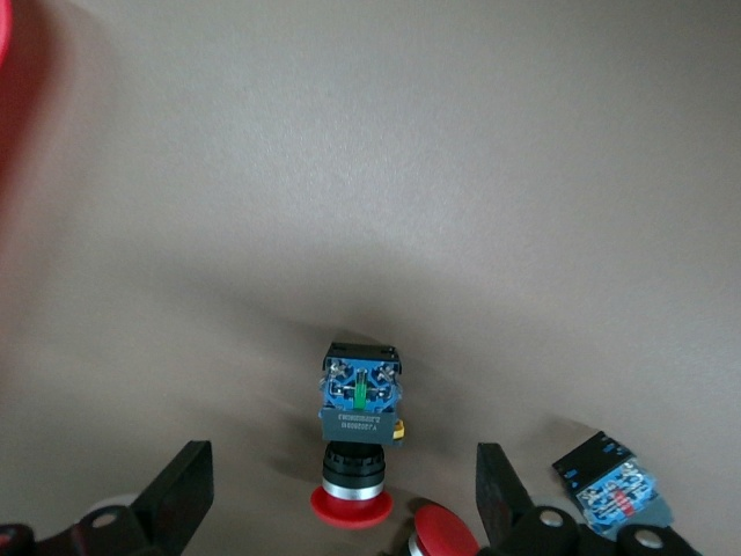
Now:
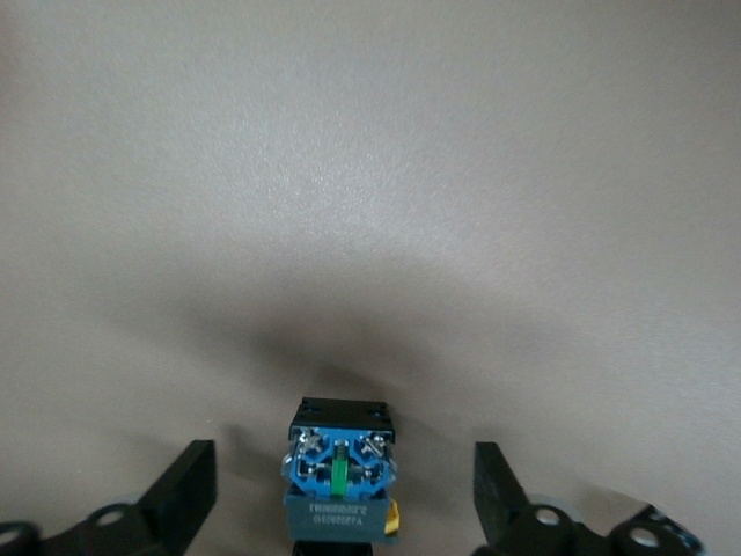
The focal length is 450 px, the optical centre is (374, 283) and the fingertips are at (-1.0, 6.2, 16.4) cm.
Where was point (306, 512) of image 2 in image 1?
[336, 420]
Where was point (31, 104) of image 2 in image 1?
[131, 119]
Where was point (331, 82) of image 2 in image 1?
[355, 100]
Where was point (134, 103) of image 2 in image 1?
[206, 117]
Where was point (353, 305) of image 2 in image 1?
[371, 271]
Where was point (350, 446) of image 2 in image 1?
[368, 373]
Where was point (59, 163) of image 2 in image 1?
[151, 164]
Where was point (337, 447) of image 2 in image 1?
[359, 373]
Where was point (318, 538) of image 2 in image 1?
[345, 439]
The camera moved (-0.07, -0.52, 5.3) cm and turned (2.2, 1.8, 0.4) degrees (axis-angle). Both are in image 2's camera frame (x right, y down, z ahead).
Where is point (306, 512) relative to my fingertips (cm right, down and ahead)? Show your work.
Match in image 1: (336, 420)
Lens distortion: small
Corrected for the turn = (336, 420) rotated by (-2.2, -1.8, -0.4) degrees = (322, 440)
Parallax in y = 440 - 512 = -72 px
Pixels from centre = 440 - 283 = 157 px
Depth = (focal length · move down - pixels from centre · move ahead) / parallax = (450 · (-0.52) - 157 · 5.3) / (-72) = (-234 - 832.1) / (-72) = -1066.1 / (-72) = 14.8 cm
Right of the camera = (x - centre x) · depth / focal length = (306 - 374) · 14.8 / 450 = -2.2 cm
Down from the camera = (y - centre y) · depth / focal length = (512 - 283) · 14.8 / 450 = 7.5 cm
Offset = (right, down, depth) - fingertips = (-2.2, 7.5, 14.8) - (-1.0, 6.2, 16.4) = (-1.2, 1.3, -1.6) cm
If I closed now, would that point be between the fingertips? maybe
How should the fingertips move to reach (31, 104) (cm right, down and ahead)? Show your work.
Match in image 1: (131, 119)
Lens distortion: small
Corrected for the turn = (131, 119) rotated by (-2.2, -1.8, -0.4) degrees = (115, 137)
Parallax in x = 115 - 31 = 84 px
Pixels from centre = 115 - 374 = -259 px
Depth = (focal length · move right - pixels from centre · move ahead) / parallax = (450 · (-0.07) - (-259) · 5.3) / 84 = (-31.5 - (-1372.7)) / 84 = 1341.2 / 84 = 16.0 cm
Right of the camera = (x - centre x) · depth / focal length = (31 - 374) · 16.0 / 450 = -12.2 cm
Down from the camera = (y - centre y) · depth / focal length = (104 - 283) · 16.0 / 450 = -6.4 cm
Offset = (right, down, depth) - fingertips = (-12.2, -6.4, 16.0) - (-1.0, 6.2, 16.4) = (-11.2, -12.6, -0.4) cm
If I closed now, would that point be between the fingertips? no
